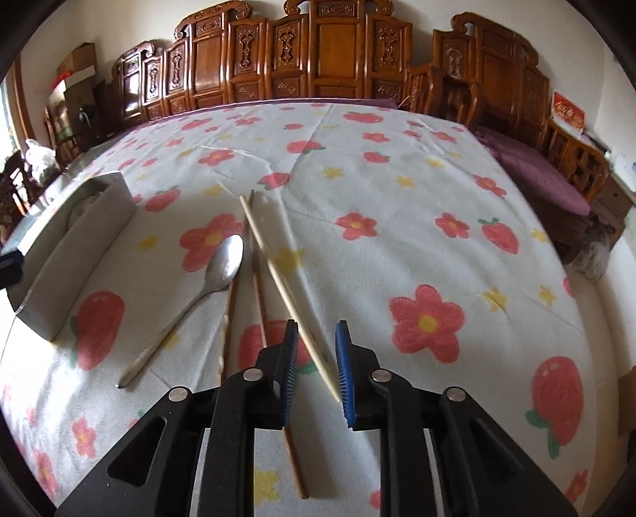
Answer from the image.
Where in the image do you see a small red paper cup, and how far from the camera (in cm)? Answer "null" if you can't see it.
null
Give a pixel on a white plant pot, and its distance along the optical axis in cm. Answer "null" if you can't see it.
null
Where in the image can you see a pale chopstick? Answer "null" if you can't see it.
<278, 274>
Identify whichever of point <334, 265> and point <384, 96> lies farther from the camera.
point <384, 96>
